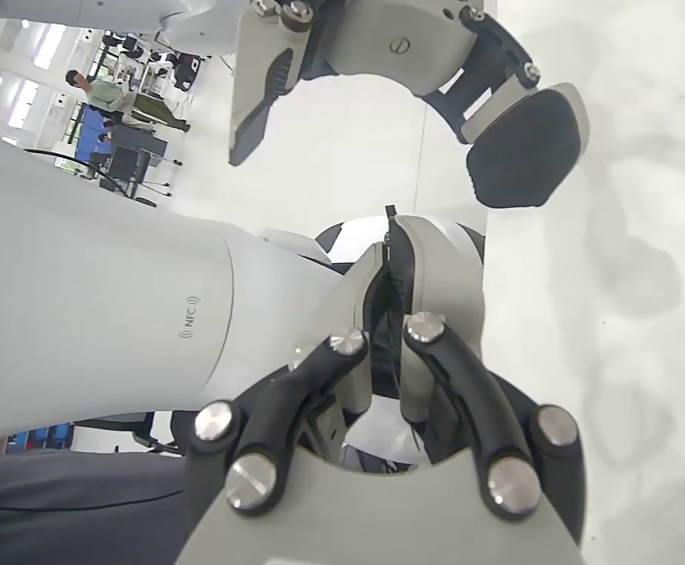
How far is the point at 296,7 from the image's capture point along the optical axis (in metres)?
0.10

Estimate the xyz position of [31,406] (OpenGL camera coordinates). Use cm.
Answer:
(-23.6, -9.5, -28.4)

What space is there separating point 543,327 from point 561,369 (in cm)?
3.1

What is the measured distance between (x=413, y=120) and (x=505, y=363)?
127.3 cm

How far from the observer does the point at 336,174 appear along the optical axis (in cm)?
163.8

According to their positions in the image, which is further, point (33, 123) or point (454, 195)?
point (33, 123)

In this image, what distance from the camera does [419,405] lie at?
0.308ft

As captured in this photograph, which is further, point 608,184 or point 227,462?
point 608,184

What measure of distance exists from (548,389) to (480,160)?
0.624 feet

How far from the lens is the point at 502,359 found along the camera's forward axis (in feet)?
0.93

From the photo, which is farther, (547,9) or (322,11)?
(547,9)

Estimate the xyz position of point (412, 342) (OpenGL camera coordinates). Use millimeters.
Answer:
(18, -14, -88)

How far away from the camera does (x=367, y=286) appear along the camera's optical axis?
0.11m

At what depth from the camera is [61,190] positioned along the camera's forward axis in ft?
0.93

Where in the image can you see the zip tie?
(390, 218)

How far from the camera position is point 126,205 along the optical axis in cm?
33.5

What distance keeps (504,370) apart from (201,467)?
0.865 ft

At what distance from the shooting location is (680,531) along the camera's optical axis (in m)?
0.18
